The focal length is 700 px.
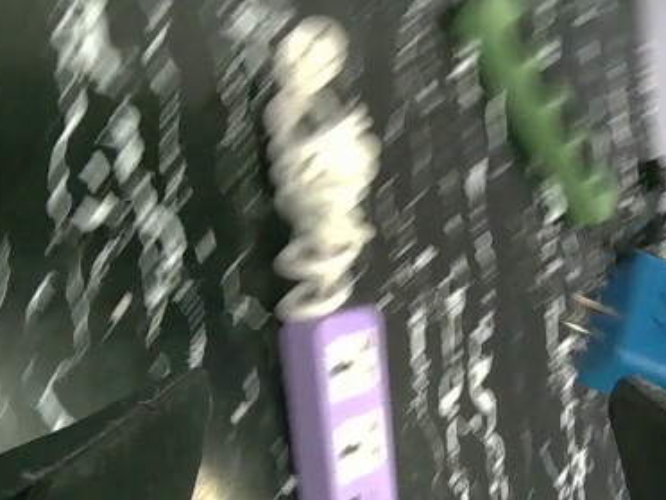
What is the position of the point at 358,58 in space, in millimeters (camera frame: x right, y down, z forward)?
(20, -136, 507)

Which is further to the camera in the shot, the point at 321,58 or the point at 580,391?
the point at 580,391

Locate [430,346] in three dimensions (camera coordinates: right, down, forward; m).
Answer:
(0.074, 0.073, 0.522)

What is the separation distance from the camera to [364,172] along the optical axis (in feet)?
1.425

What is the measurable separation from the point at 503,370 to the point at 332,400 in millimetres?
231

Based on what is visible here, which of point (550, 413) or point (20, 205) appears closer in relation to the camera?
point (20, 205)

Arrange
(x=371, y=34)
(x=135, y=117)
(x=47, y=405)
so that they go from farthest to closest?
(x=371, y=34)
(x=135, y=117)
(x=47, y=405)

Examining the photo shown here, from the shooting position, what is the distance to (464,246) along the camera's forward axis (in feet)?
1.849

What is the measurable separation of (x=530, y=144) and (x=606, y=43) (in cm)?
24.3

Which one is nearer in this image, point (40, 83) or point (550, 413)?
point (40, 83)

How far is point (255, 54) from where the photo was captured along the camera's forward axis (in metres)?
0.446

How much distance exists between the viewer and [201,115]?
415 mm

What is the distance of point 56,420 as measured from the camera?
0.340m

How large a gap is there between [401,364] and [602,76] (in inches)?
18.39

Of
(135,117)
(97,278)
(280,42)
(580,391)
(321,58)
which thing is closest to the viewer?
(97,278)

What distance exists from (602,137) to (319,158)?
0.464 m

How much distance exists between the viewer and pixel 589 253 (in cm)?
70.4

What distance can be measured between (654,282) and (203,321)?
240mm

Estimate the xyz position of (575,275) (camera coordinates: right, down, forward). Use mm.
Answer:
(244, 25, 678)

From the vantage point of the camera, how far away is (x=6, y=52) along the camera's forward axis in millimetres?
349

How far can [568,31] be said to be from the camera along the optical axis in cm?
72.6

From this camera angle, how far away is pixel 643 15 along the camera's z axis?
873 millimetres

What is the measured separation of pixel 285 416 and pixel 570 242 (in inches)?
15.12
